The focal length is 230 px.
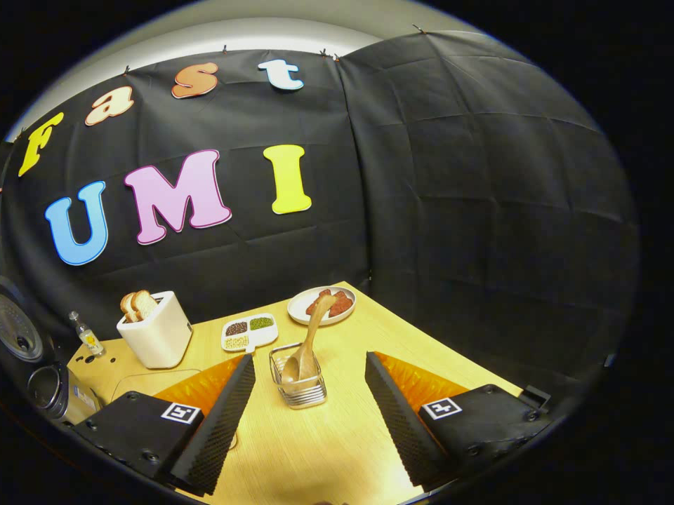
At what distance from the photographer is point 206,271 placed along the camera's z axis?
711 millimetres

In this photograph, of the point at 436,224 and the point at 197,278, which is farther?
the point at 436,224

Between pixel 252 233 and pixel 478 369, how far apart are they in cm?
83.3

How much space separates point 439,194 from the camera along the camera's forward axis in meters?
0.81

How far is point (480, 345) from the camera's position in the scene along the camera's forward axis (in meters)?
0.76

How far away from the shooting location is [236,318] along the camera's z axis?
2.125 feet

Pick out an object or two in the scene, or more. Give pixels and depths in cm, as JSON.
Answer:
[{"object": "wooden spoon", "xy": [306, 347], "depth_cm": 33.6}, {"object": "toaster", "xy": [155, 330], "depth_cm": 36.3}, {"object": "chopstick holder", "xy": [298, 382], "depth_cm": 28.8}, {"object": "plate", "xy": [298, 308], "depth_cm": 66.3}]

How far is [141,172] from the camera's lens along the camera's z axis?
1.671 feet

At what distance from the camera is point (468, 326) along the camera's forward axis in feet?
2.65

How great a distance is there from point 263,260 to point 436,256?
701mm

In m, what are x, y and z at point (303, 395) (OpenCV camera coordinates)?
(-0.045, 0.262, 0.293)

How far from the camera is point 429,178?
2.697ft

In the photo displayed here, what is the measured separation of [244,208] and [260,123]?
1.369 ft

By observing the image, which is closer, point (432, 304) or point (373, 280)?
point (432, 304)

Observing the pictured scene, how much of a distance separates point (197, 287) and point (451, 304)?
1024 mm

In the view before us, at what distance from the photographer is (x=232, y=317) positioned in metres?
0.66

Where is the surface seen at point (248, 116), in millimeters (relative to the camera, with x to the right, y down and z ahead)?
(-329, -634, 698)
